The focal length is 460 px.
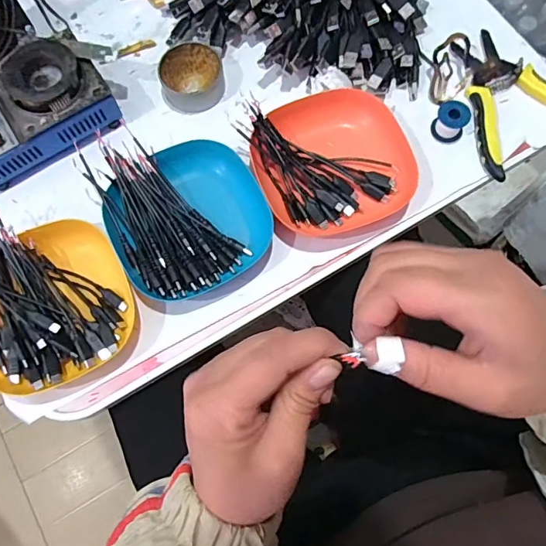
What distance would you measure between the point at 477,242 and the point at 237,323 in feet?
1.644

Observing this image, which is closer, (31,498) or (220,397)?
(220,397)

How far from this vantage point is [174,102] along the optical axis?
0.470 meters

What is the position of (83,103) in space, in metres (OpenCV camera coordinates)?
(-0.177, -0.159, 0.436)

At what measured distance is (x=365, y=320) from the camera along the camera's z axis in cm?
22.3

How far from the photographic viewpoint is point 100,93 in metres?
0.437

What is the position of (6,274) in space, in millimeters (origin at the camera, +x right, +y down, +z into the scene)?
(-233, 1, 401)

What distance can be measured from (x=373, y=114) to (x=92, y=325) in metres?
0.319

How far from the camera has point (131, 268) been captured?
15.86 inches

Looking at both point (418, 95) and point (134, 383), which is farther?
point (418, 95)

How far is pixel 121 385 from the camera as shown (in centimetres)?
39.8

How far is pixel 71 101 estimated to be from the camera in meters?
0.435

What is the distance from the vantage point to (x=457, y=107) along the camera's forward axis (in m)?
0.444

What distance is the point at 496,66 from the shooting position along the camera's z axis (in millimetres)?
473

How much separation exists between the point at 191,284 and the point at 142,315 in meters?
0.056

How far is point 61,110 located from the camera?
0.430 m

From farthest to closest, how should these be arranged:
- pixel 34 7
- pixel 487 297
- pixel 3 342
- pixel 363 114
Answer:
pixel 34 7, pixel 363 114, pixel 3 342, pixel 487 297

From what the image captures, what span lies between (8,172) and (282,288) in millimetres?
282

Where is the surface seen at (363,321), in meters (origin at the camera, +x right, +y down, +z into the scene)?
(0.043, 0.023, 0.224)

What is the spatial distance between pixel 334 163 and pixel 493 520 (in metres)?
0.314

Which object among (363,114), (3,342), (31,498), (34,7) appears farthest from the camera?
(31,498)

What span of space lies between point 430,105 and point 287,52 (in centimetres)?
15.2
